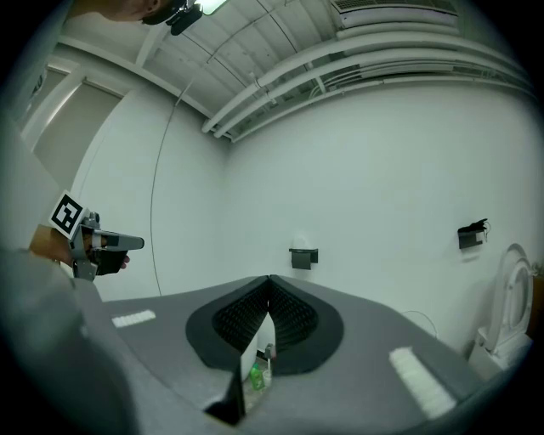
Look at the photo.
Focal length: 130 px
(1) Please report the distance between the lens and the spot at pixel (x=293, y=188). (in centimetres) Reply in plain English.
Solution: The spot at pixel (x=293, y=188) sits 120.5 cm from the camera.
(2) I want the one farther from the camera, the spot at pixel (x=263, y=154) or the spot at pixel (x=337, y=146). Reply in plain English.
Solution: Between the spot at pixel (x=263, y=154) and the spot at pixel (x=337, y=146), the more distant from the lens is the spot at pixel (x=263, y=154).
(3) Is it the case that the holder at (x=303, y=257) is closer to the camera than the spot at pixel (x=235, y=220)? (Y/N)
Solution: Y
